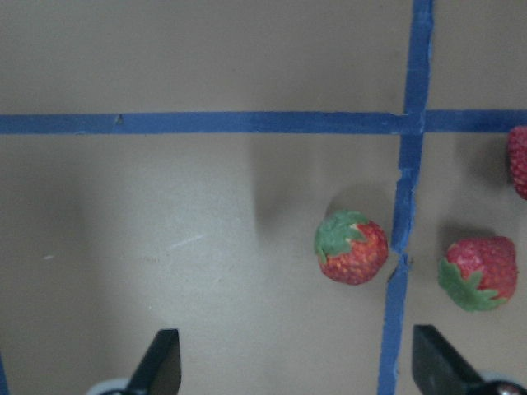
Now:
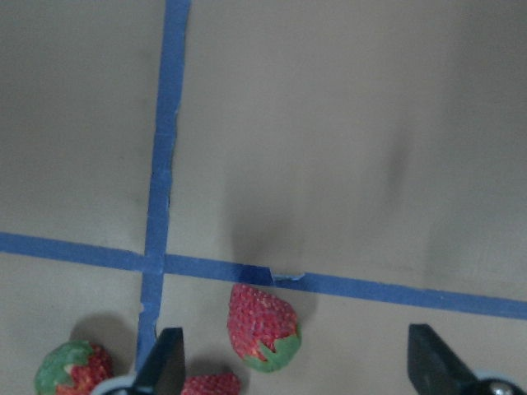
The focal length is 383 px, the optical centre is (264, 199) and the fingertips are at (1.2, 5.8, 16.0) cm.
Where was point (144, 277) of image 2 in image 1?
[402, 140]
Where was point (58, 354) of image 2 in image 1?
[335, 218]
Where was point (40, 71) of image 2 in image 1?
out of view
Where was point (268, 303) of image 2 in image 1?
out of view
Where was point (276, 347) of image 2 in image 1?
out of view
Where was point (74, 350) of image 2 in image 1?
[352, 213]
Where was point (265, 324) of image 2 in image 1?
out of view
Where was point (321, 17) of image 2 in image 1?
out of view
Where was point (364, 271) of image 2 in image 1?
out of view
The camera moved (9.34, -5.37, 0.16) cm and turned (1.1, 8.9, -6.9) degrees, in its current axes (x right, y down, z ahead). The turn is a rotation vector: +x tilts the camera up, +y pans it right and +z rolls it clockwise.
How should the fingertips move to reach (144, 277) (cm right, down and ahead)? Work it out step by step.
Match in image 1: (402, 140)
Lens distortion: small
Corrected for the turn = (402, 140) rotated by (-1.1, -8.9, 6.9) degrees = (343, 163)
Disparity in x = 343 − 144 = 199 px
Pixels from centre = 343 − 264 = 79 px
Depth = (focal length × move right − pixels from centre × move ahead) ÷ disparity = (383 × 9.34 − 79 × 0.16) ÷ 199 = (3577.22 − 12.64) ÷ 199 = 3564.58 ÷ 199 = 17.9 cm
Right of the camera = (x − centre x) × depth ÷ focal length = (144 − 264) × 17.9 ÷ 383 = -5.6 cm
Down from the camera = (y − centre y) × depth ÷ focal length = (277 − 199) × 17.9 ÷ 383 = 3.6 cm
From the fingertips = (right, down, depth) − fingertips = (-5.6, 3.6, 17.9) − (1.2, 5.8, 16.0) = (-6.8, -2.2, 1.9) cm
If I closed now, would that point be between the fingertips? no
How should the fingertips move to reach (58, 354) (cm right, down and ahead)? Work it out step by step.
Match in image 1: (335, 218)
Lens distortion: small
Corrected for the turn = (335, 218) rotated by (-1.1, -8.9, 6.9) degrees = (272, 230)
Disparity in x = 272 − 58 = 214 px
Pixels from centre = 272 − 264 = 8 px
Depth = (focal length × move right − pixels from centre × move ahead) ÷ disparity = (383 × 9.34 − 8 × 0.16) ÷ 214 = (3577.22 − 1.28) ÷ 214 = 3575.94 ÷ 214 = 16.7 cm
Right of the camera = (x − centre x) × depth ÷ focal length = (58 − 264) × 16.7 ÷ 383 = -9.0 cm
Down from the camera = (y − centre y) × depth ÷ focal length = (354 − 199) × 16.7 ÷ 383 = 6.8 cm
From the fingertips = (right, down, depth) − fingertips = (-9.0, 6.8, 16.7) − (1.2, 5.8, 16.0) = (-10.2, 1.0, 0.7) cm
If I closed now, would that point be between the fingertips? no
